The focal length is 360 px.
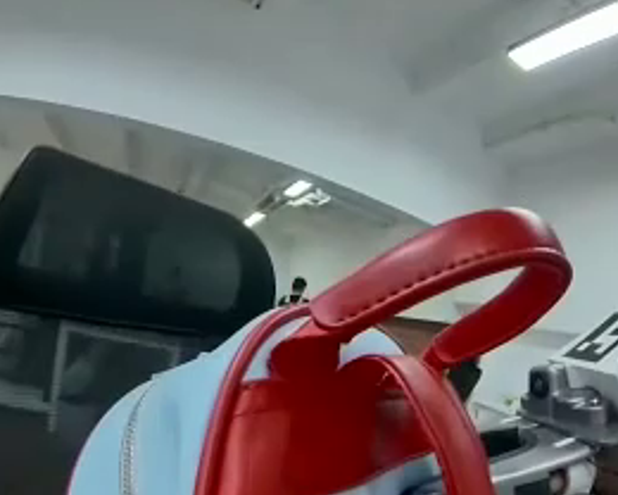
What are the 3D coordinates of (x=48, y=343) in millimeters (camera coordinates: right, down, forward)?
(-255, 83, 286)

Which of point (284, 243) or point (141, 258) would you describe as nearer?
point (141, 258)

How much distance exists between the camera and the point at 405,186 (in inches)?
122.44

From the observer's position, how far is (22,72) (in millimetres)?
1995

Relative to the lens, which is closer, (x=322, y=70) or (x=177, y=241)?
(x=177, y=241)

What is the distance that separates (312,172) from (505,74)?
5.866 ft

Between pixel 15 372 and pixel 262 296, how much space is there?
0.301 metres

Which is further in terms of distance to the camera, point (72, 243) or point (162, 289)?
point (162, 289)

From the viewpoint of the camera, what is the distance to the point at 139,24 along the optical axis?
235.4cm

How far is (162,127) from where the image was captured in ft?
7.785

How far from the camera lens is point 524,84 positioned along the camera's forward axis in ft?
9.366

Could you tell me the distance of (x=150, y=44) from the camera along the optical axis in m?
2.378

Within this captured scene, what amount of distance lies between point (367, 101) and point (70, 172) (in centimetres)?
303.1

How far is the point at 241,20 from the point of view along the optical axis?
2.670 metres

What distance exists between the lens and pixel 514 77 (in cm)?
282.2

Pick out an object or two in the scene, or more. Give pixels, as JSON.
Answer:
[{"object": "bag", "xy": [117, 460]}]

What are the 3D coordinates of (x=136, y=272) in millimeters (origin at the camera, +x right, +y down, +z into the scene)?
(-190, 21, 372)

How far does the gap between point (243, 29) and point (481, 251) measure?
310.1cm
